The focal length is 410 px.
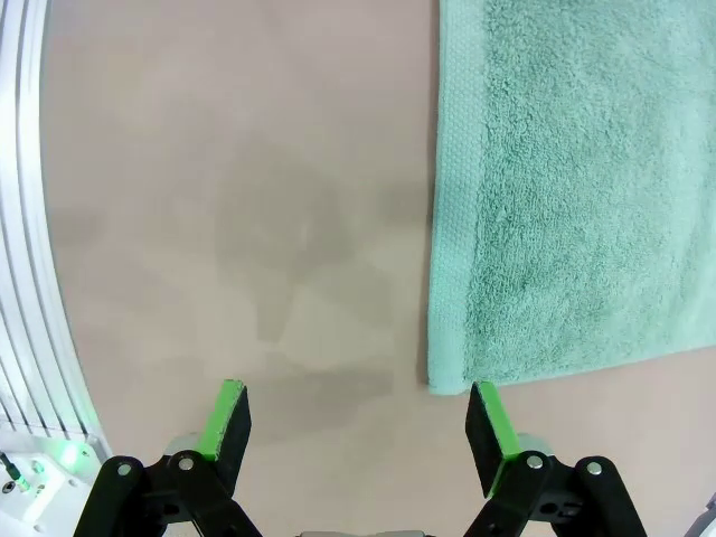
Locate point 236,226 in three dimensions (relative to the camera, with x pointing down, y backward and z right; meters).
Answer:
(-0.019, -0.148, -0.046)

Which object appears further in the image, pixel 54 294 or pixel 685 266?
pixel 54 294

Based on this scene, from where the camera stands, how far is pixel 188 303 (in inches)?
6.11

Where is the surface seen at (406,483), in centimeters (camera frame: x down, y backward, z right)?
(11.3, -20.0, 2.6)

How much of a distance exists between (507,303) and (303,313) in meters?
0.09

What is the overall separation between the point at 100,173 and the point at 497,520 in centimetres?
17.3

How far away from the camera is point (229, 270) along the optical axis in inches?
6.01

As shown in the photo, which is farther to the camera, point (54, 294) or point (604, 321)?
point (54, 294)

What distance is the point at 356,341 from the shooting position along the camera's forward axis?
16.8cm

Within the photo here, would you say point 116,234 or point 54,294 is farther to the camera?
point 54,294

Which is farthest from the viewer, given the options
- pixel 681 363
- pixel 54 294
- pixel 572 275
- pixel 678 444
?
pixel 54 294

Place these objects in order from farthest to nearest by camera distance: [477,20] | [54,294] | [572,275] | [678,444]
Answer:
1. [54,294]
2. [678,444]
3. [572,275]
4. [477,20]

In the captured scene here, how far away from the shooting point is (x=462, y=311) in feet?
0.55

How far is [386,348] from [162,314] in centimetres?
9.6

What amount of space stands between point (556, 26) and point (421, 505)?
253 millimetres

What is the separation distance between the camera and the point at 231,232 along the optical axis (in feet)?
0.49

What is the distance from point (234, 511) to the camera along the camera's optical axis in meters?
0.08

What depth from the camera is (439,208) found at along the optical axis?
15.3 cm

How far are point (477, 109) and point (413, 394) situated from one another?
4.95 inches

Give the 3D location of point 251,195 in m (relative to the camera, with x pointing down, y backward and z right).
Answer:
(-0.030, -0.145, -0.040)

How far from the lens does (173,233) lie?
0.478 ft

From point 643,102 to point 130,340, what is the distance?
26.1 cm

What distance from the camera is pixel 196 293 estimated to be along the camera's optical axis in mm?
154
